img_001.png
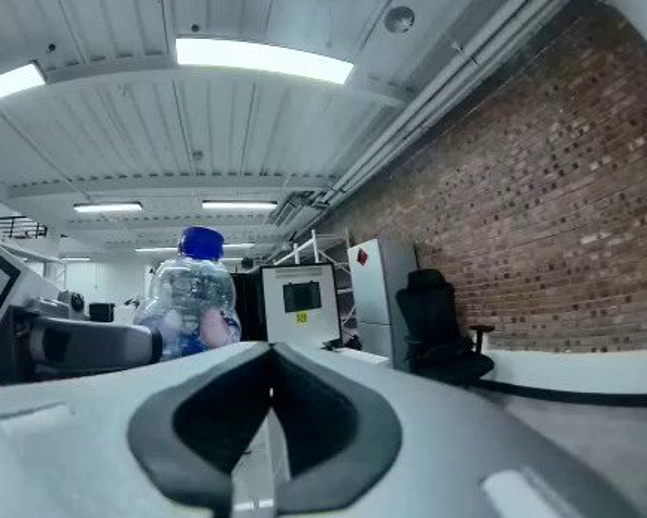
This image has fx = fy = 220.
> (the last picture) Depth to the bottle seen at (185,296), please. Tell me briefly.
Depth: 13 centimetres.
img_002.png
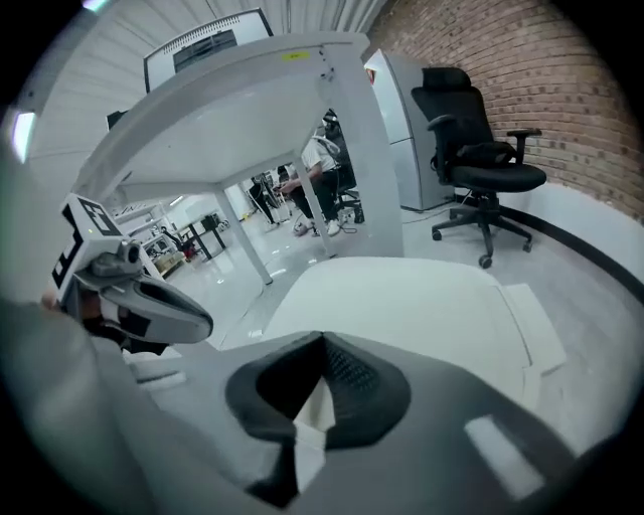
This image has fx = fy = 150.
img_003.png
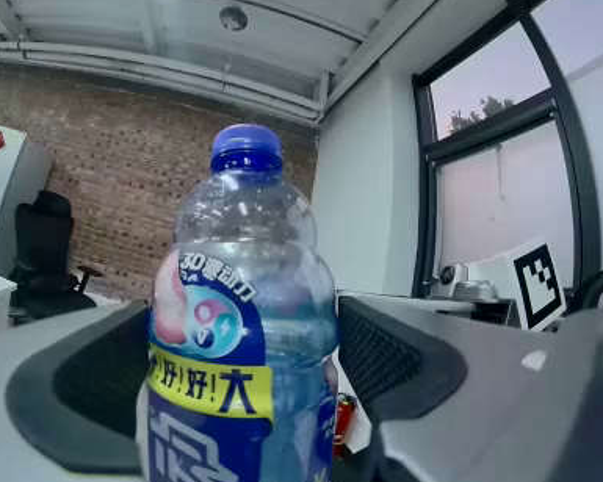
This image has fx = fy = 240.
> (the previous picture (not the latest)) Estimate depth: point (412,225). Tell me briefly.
That's 112 centimetres.
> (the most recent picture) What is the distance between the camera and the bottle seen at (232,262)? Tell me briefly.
It's roughly 7 centimetres from the lens.
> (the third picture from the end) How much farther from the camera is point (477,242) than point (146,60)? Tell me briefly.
It's 95 centimetres farther away.
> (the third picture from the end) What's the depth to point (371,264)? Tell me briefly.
237 centimetres.
